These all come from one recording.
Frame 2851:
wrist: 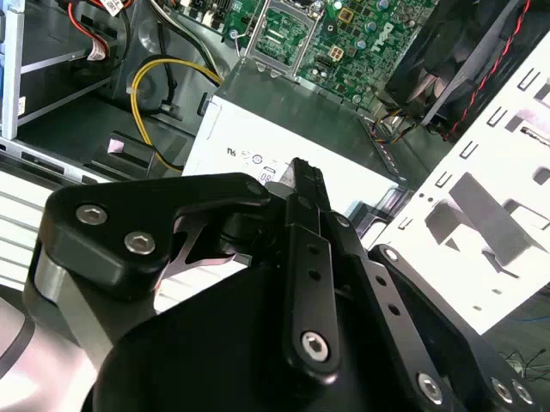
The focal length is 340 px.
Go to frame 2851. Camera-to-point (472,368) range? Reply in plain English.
Approximately 8.2 centimetres.
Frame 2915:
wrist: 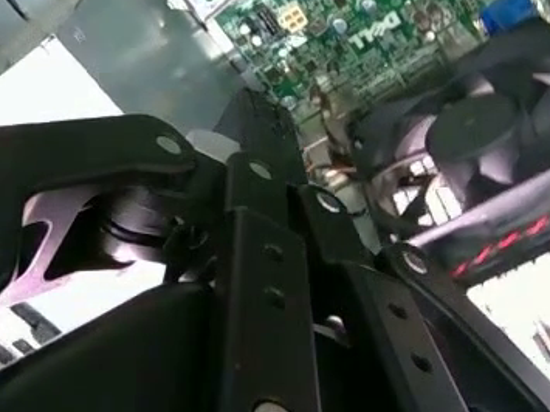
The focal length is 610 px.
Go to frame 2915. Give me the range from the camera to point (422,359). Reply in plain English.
8.8 centimetres from the camera.
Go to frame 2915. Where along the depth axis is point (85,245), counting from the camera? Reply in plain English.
Approximately 10.9 centimetres.
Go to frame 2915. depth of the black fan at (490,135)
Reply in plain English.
22.6 centimetres or so.
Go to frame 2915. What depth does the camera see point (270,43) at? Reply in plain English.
That's 31.3 centimetres.
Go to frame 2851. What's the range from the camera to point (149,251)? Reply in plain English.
Its depth is about 7.3 centimetres.
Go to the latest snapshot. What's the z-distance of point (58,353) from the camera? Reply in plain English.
6.9 centimetres.
